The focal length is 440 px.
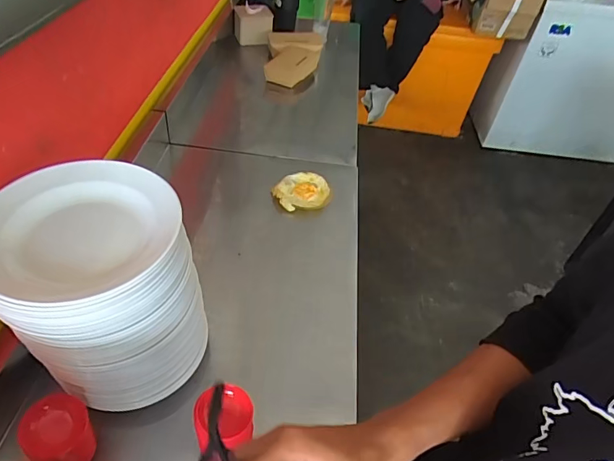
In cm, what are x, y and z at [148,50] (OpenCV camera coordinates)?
(-42.4, -47.9, 113.7)

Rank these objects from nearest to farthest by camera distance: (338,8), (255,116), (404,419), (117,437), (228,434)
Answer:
1. (404,419)
2. (228,434)
3. (117,437)
4. (255,116)
5. (338,8)

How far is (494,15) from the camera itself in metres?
2.427

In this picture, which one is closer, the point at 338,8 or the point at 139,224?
the point at 139,224

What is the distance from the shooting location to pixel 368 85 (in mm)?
2533

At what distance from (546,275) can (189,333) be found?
2.047 metres

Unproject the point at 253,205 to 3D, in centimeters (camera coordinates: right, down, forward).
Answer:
(-12.0, -5.5, 96.3)

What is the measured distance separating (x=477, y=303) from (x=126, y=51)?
1674 millimetres

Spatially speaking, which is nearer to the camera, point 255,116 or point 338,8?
point 255,116

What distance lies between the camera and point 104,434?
1.954 ft

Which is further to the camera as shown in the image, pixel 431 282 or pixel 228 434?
pixel 431 282

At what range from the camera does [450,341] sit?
1.771 m

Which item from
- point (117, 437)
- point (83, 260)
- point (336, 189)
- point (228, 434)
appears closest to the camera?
point (83, 260)

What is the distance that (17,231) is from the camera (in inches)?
18.01

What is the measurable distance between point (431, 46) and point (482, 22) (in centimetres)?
29.0

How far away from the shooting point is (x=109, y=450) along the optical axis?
0.594 meters

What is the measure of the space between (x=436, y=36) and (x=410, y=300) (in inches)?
58.66

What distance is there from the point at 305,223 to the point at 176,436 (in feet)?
1.591

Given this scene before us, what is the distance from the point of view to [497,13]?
2420 mm

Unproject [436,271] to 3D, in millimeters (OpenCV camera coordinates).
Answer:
(600, 194, 2116)

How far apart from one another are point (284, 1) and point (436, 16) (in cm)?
138.6

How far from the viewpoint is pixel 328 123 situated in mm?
1584

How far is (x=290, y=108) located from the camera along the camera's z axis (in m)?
1.477
